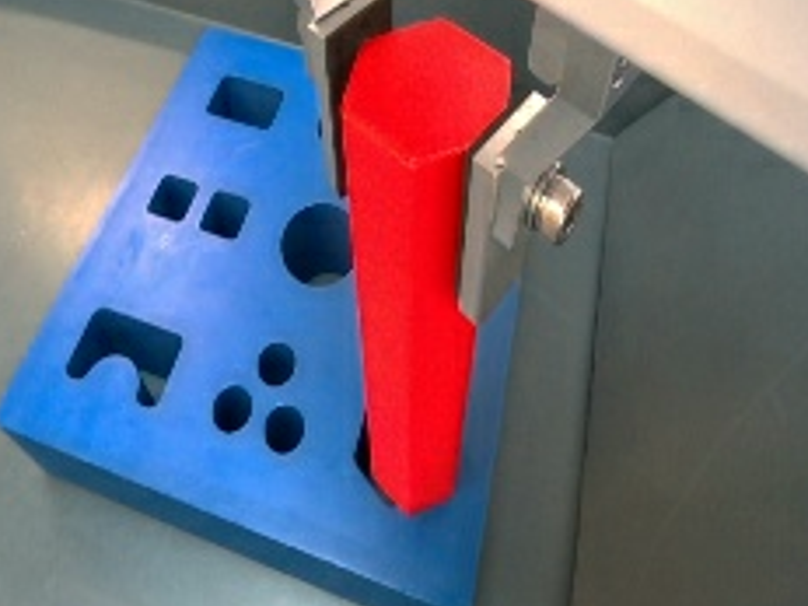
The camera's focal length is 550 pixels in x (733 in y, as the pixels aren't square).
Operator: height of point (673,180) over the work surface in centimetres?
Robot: 4.5
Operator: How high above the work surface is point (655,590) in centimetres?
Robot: 3.8
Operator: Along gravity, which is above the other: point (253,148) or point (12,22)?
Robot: point (253,148)
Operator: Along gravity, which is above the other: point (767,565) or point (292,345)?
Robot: point (767,565)
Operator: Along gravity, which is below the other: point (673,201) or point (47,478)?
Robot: point (47,478)
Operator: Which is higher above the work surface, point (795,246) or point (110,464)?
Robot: point (795,246)
